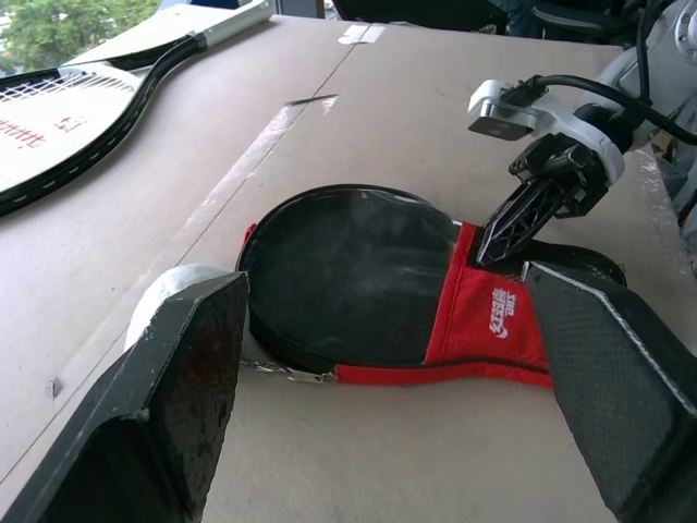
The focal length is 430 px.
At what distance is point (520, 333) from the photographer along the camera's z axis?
0.266 metres

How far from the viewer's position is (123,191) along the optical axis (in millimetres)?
389

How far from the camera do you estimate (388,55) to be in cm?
58.5

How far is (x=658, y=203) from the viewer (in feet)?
1.216

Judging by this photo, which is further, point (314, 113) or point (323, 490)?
point (314, 113)

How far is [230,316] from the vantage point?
8.8cm

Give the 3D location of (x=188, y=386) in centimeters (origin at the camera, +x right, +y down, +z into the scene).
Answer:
(-2.5, 1.9, 6.7)

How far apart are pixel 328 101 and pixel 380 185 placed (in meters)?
0.169

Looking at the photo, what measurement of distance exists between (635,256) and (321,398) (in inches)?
10.27

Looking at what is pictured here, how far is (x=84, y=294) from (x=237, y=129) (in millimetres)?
239

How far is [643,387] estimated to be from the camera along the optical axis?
6.2 centimetres

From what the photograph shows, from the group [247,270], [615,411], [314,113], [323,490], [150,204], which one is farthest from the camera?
[314,113]

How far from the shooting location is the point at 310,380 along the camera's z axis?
0.260 meters

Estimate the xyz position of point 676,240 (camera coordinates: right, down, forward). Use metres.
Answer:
(0.261, -0.021, 0.340)

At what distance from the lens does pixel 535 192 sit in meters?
0.286

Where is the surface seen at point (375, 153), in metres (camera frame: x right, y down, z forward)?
(0.026, -0.111, 0.423)

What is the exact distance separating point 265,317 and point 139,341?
0.706 feet

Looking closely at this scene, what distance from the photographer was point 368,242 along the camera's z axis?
0.333m

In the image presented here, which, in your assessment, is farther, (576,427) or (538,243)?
(538,243)

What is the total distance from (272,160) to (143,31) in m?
0.428

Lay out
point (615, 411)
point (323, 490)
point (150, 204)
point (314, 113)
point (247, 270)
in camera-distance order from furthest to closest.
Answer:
1. point (314, 113)
2. point (150, 204)
3. point (247, 270)
4. point (323, 490)
5. point (615, 411)

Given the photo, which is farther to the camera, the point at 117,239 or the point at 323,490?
the point at 117,239

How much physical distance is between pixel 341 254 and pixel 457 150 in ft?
0.603
